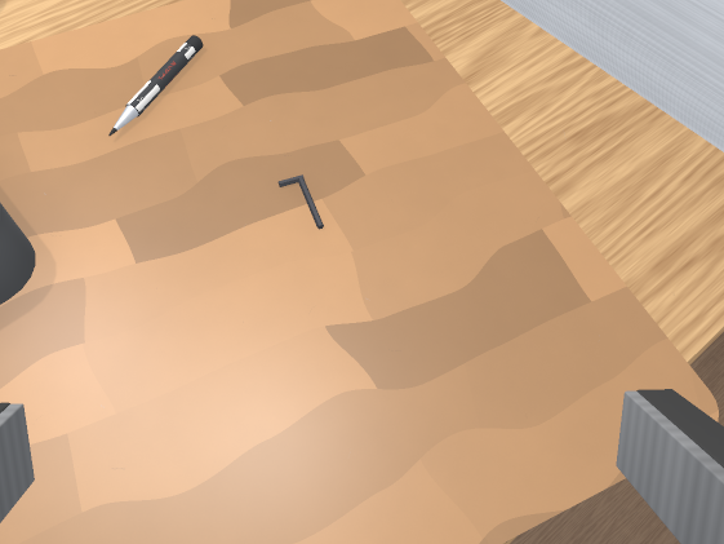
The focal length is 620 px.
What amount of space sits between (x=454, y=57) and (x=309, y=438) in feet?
1.008

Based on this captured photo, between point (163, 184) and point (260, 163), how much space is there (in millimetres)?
64

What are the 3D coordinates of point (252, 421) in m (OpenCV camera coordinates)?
(-0.057, 0.078, 0.320)

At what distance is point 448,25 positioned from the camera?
1.609ft

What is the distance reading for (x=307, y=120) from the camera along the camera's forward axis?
430mm

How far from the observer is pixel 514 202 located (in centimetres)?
39.9

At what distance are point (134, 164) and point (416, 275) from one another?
0.654ft

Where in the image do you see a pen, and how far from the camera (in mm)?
[159, 82], 432 mm

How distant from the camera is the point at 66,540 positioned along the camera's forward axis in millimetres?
288

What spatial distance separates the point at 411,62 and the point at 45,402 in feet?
1.095

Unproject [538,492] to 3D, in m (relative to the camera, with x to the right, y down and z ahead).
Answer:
(0.087, 0.108, 0.307)

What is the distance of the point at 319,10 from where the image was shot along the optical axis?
1.612 ft

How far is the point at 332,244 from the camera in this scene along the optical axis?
1.239 ft

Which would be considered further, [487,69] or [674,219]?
[487,69]

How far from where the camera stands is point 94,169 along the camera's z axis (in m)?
0.402

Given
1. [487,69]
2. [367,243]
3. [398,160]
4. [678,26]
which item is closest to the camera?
[367,243]

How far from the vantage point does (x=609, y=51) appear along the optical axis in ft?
2.422

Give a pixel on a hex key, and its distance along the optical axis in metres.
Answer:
(306, 197), 0.392 metres

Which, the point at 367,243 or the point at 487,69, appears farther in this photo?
the point at 487,69
